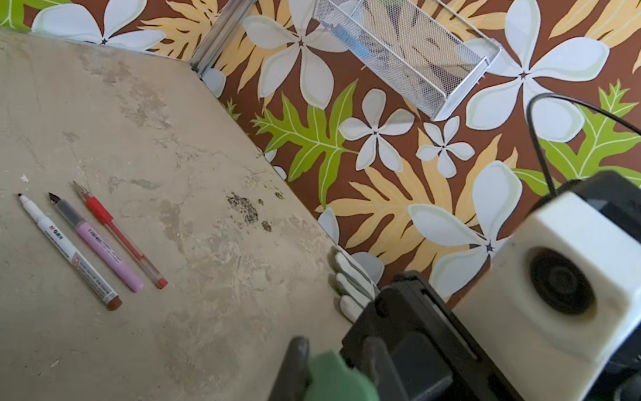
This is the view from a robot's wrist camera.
Prompt: Report the depth difference of the surface at x=299, y=231 with respect to the surface at x=442, y=338. Measure in inches.
Response: 20

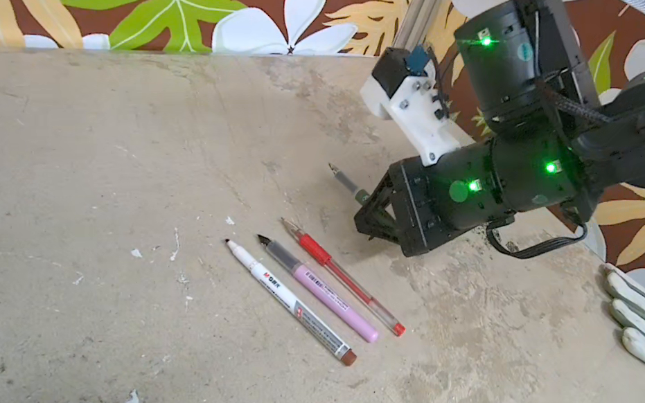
Prompt: Report the depth difference of the surface at x=337, y=186 with respect to the surface at x=36, y=142. Measure in inches.
Response: 3

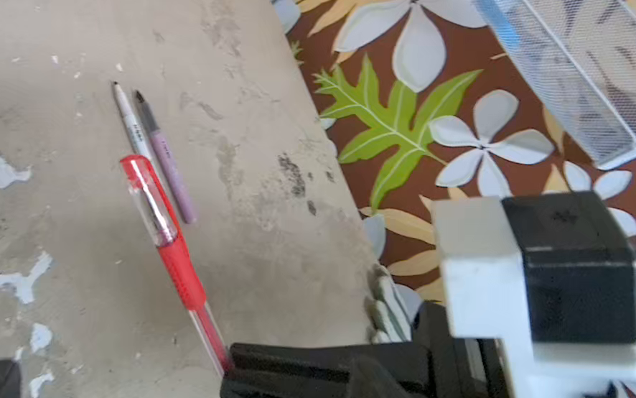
Prompt: Report the depth difference of the surface at x=629, y=9 with respect to the surface at x=276, y=206. Measure in inches.
Response: 5

